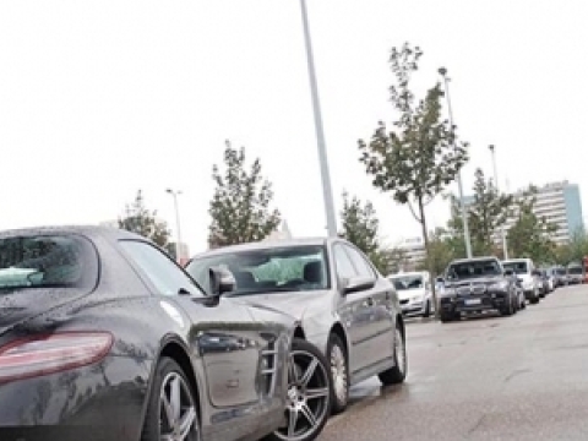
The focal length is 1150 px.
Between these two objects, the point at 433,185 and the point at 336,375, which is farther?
the point at 433,185

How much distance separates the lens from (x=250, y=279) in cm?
976

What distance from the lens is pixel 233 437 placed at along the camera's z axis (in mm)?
5439

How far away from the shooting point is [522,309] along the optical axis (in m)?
34.3

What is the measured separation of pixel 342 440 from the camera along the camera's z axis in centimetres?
726

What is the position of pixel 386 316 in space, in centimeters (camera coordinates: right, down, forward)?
(87, 91, 1086)

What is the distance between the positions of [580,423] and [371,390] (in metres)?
4.17

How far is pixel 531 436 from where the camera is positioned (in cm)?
646

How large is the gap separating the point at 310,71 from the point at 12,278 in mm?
20901

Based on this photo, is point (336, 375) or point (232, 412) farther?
point (336, 375)

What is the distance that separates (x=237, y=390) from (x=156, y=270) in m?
0.71

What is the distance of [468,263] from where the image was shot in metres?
30.7

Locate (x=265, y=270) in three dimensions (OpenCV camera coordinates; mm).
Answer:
(-245, 426, 9797)

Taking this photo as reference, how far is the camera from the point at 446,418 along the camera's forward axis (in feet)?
25.4

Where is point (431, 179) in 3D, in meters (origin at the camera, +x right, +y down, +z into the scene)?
(4.74, -1.40, 39.66)

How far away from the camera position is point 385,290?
11.1 meters

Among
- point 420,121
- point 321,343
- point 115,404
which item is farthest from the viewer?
point 420,121

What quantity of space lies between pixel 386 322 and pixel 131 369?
6.70 meters

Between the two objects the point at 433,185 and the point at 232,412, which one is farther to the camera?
the point at 433,185

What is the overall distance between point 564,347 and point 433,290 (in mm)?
25178

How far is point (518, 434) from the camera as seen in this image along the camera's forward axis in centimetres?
660

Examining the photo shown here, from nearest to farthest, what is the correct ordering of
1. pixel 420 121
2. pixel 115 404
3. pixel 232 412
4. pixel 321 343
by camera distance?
pixel 115 404 → pixel 232 412 → pixel 321 343 → pixel 420 121

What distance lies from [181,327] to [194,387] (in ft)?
0.86
